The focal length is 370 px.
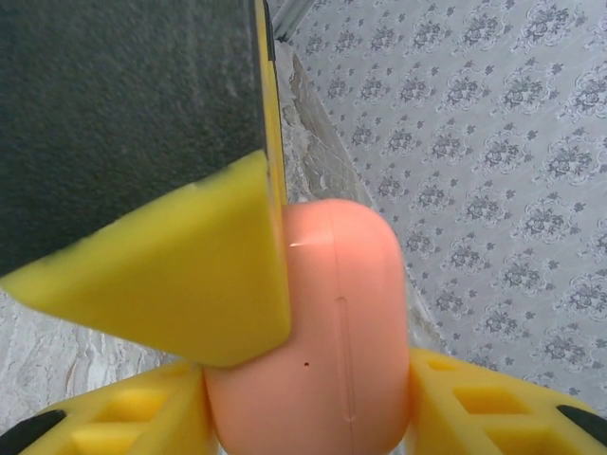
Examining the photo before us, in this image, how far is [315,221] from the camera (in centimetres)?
7.1

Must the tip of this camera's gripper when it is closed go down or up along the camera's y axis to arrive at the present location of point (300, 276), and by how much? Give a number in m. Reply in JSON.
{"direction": "up", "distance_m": 0.027}

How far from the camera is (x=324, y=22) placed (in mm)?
749

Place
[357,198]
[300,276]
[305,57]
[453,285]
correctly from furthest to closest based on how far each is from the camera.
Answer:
[305,57] → [357,198] → [453,285] → [300,276]

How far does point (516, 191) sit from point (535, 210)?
39mm

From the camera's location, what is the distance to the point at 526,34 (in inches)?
20.06

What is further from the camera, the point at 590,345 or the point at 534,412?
the point at 590,345

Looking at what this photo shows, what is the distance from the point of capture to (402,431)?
8.1cm

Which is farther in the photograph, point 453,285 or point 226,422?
point 453,285

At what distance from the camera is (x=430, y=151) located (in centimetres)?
62.9

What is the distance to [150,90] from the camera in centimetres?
4.4

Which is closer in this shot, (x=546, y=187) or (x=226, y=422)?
(x=226, y=422)

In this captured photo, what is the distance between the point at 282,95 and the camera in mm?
690

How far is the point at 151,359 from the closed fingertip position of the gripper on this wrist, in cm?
32.1

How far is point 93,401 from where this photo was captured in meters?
0.07

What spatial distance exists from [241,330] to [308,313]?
0.01m

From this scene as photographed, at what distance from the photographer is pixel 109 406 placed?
0.07 meters

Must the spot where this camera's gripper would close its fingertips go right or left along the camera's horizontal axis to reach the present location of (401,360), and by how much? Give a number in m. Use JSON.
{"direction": "right", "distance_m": 0.019}

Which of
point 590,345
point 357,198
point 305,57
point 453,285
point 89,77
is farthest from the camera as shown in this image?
point 305,57

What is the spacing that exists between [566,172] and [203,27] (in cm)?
58.9

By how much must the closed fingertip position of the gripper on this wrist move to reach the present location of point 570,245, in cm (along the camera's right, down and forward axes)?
(36.6, -1.2, 41.3)

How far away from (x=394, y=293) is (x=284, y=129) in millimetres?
604

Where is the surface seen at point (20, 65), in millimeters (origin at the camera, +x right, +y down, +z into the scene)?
(-32, -18, 41)

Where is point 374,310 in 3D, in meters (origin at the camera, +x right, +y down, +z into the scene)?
(0.013, 0.016, 0.071)

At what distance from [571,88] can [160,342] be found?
60.1 centimetres

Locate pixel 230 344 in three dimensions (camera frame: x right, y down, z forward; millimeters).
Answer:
(-13, 20, 63)

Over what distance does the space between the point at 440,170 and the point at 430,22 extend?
0.791 feet
